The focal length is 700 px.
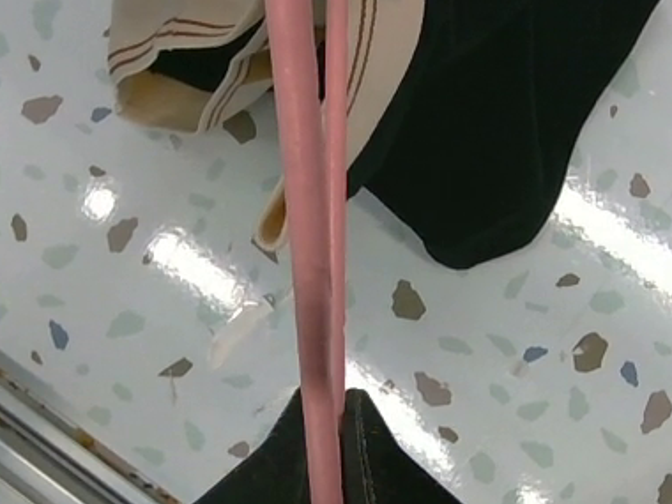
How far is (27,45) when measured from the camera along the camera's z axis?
0.36m

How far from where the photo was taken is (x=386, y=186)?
1.052 feet

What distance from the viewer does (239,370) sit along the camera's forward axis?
0.34m

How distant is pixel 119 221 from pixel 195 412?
10.3 cm

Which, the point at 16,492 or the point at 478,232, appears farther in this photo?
the point at 16,492

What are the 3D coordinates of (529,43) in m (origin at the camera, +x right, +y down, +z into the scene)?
(0.084, -0.090, 0.310)

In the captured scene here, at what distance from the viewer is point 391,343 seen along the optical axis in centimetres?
32.9

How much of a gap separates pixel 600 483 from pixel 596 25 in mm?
206

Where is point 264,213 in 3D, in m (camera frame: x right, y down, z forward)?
(-0.032, -0.017, 0.318)

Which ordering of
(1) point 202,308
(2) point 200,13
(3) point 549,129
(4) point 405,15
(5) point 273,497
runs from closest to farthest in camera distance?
(5) point 273,497
(4) point 405,15
(2) point 200,13
(3) point 549,129
(1) point 202,308

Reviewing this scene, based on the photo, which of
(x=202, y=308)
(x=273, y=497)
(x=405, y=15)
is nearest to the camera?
(x=273, y=497)

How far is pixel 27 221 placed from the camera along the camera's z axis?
14.07 inches

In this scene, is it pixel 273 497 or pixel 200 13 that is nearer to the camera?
pixel 273 497

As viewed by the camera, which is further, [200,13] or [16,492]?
[16,492]

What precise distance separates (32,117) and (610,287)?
0.958 feet

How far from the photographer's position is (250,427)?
341mm

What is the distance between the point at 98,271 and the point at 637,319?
26.1 cm

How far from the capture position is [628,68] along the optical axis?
31.2 centimetres

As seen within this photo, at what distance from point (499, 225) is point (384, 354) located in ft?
0.26

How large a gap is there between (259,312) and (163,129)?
0.10 metres

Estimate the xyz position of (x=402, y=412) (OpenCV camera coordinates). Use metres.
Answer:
(0.032, 0.077, 0.329)

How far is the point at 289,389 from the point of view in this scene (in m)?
0.34

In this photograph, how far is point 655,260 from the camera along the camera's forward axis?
0.31 metres
